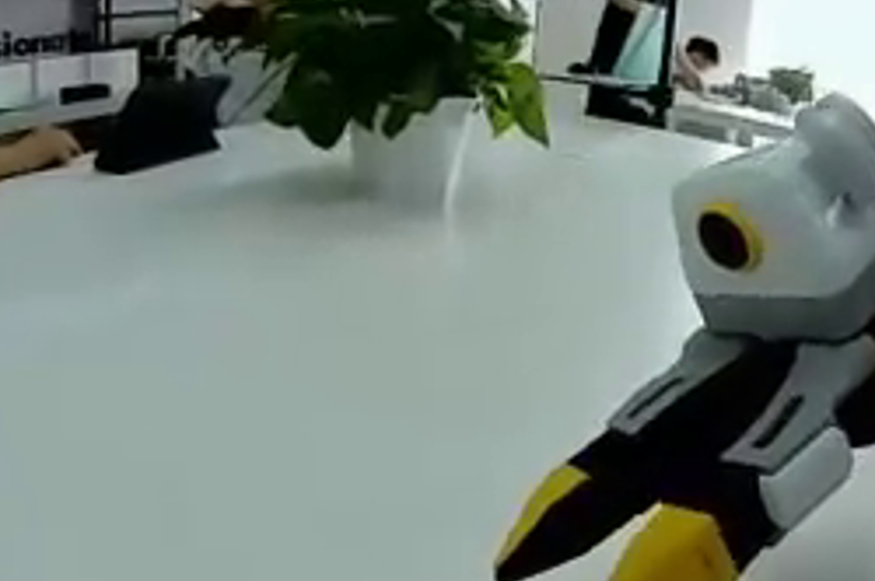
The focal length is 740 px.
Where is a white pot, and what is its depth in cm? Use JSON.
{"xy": [404, 169], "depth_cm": 84.8}
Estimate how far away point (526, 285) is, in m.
0.63
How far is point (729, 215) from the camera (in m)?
0.23
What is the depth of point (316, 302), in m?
0.56
